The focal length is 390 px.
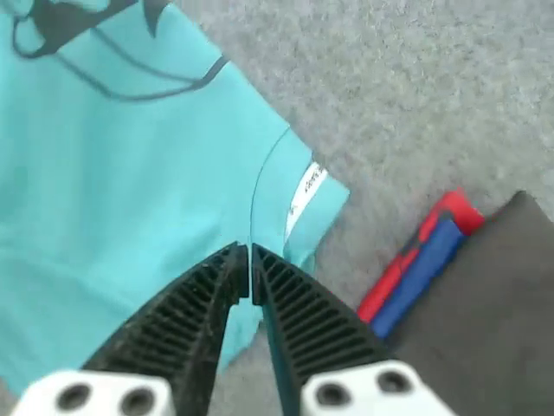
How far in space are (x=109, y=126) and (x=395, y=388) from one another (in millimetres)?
185

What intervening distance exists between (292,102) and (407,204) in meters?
0.095

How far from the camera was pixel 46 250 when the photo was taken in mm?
204

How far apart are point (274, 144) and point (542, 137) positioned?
0.593 feet

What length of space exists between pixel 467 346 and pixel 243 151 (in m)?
0.155

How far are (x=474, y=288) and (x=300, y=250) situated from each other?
0.308 feet

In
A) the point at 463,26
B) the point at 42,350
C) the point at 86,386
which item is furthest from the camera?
the point at 463,26

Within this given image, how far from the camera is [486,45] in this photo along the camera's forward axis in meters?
0.244

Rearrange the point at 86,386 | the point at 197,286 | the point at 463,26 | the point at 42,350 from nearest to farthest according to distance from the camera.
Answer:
the point at 86,386 → the point at 197,286 → the point at 42,350 → the point at 463,26

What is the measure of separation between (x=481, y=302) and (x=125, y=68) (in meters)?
0.223

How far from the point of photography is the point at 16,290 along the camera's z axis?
204mm

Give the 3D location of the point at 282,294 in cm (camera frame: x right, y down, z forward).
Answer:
(0.3, 2.5, 11.0)

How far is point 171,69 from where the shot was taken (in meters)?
0.208

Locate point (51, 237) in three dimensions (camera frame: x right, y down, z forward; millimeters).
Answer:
(-114, 18, 204)

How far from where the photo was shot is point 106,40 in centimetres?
20.1

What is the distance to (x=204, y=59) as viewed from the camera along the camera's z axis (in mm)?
209

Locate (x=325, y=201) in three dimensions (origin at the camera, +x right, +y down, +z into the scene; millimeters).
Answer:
(29, -1, 214)

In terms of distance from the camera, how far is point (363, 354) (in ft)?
0.286

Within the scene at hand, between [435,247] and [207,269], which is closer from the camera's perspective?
[207,269]

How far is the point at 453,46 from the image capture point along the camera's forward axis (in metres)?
0.240

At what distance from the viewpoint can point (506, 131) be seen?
252 mm

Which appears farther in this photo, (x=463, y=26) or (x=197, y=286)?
(x=463, y=26)

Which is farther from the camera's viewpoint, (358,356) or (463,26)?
(463,26)
